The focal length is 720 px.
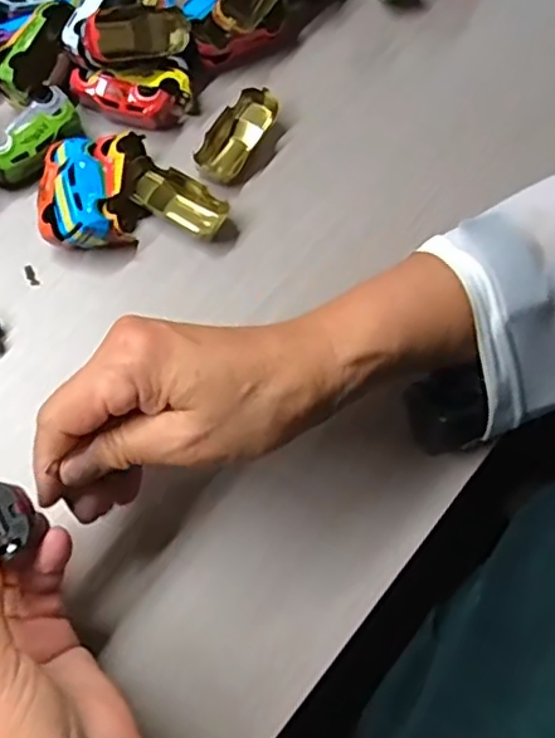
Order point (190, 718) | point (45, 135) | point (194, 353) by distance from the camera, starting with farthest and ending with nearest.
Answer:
point (45, 135), point (190, 718), point (194, 353)

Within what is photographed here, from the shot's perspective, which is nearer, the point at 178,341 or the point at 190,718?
the point at 178,341

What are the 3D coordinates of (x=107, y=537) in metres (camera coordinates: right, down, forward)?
(-0.086, 0.081, 0.357)

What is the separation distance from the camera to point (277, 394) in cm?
28.2

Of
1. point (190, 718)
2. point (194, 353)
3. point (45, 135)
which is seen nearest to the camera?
point (194, 353)

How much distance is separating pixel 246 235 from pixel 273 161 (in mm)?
54

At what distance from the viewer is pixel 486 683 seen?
260 millimetres

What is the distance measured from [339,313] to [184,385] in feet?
0.248

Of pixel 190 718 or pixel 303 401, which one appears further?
pixel 190 718

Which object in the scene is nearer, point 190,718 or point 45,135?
point 190,718

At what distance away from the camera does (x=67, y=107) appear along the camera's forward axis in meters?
0.403

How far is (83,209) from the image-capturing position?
0.372m

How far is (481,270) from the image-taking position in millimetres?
320

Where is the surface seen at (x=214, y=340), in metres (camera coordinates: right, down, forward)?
(-0.027, -0.013, 0.284)

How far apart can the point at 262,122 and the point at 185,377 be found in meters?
0.226

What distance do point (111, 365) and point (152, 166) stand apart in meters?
0.181

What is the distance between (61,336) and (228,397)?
0.149 meters

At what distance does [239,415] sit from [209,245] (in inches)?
6.28

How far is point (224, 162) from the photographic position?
0.428 meters

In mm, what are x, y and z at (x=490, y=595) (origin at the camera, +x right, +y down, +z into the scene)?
(74, 79, 284)

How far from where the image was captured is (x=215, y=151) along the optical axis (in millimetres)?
435

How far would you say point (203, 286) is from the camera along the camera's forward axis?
0.404 metres

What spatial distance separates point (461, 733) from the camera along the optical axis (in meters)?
0.257
